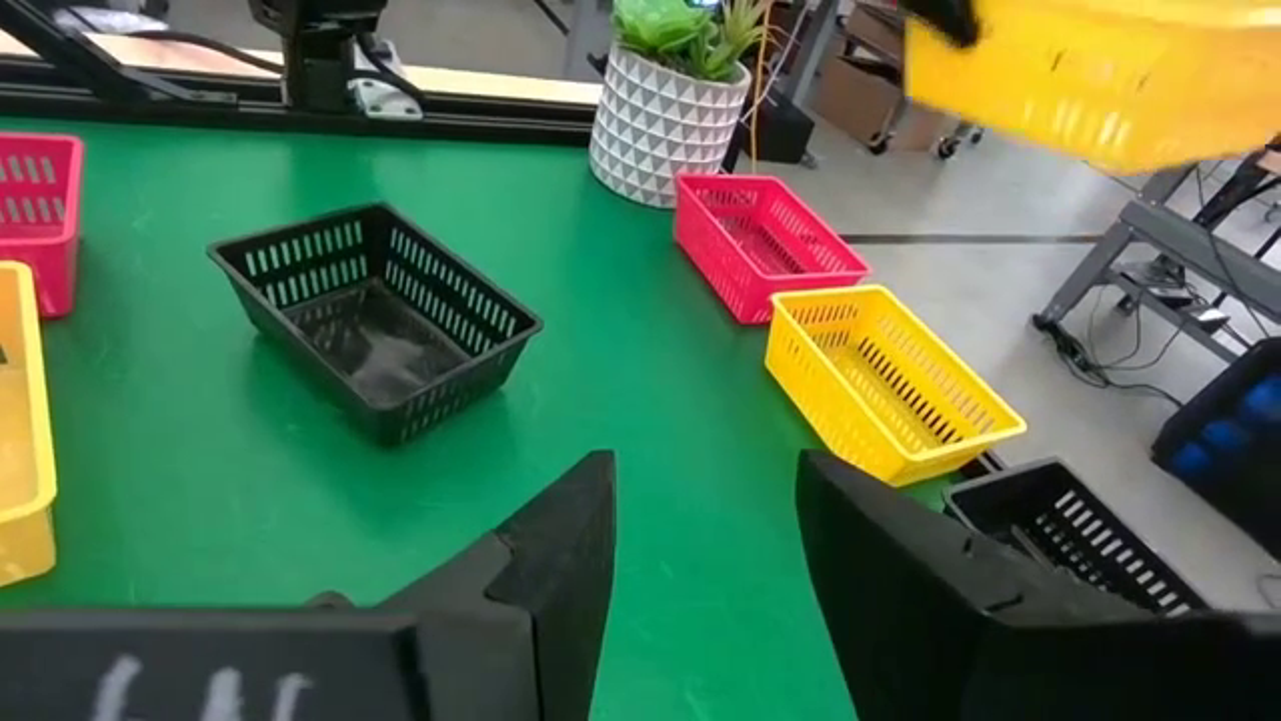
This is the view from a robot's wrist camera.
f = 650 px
In this image, is the black basket located at (407, 331) narrower than 8.3 centimetres? (Y/N)
N.
In the actual world, the red basket located at (43, 159) is how far from the black basket located at (407, 331) (cm)? Number only.
22.2
What depth would a depth sensor at the camera report for the red basket located at (43, 159) (cm)? Number only.
36.9
